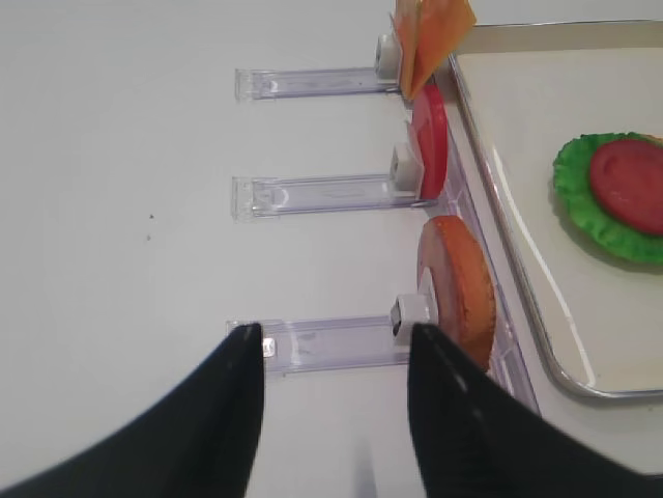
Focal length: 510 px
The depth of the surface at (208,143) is 438 mm.
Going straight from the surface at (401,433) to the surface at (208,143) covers 279 mm.
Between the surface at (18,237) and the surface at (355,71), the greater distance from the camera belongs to the surface at (355,71).
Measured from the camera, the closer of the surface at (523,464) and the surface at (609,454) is the surface at (523,464).
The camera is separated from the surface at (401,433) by 296 mm.
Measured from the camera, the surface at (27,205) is 395 mm away.
